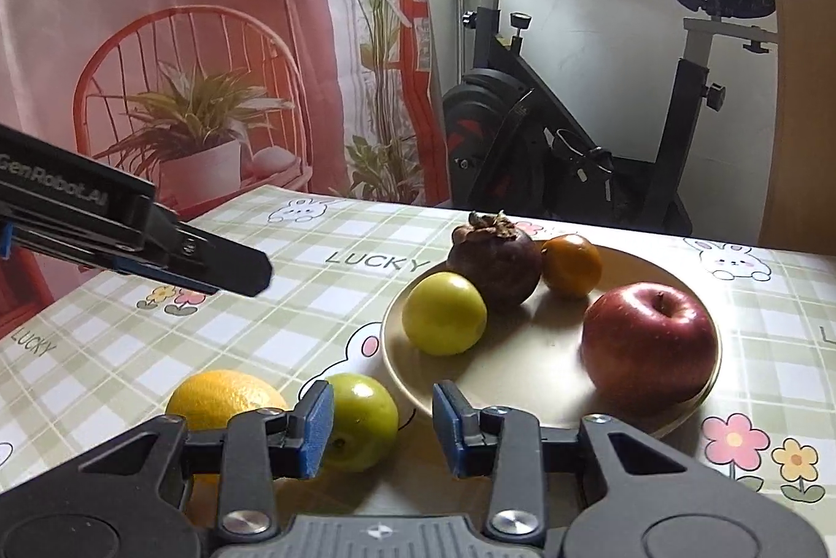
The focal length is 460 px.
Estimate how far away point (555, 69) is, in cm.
121.7
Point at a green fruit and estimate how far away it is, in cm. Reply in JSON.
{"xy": [445, 314], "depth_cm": 24.3}
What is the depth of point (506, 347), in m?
0.261
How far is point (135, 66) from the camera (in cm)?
58.0
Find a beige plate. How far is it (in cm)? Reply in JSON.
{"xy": [531, 367], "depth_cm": 24.3}
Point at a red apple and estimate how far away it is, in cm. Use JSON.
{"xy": [647, 339], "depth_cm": 16.9}
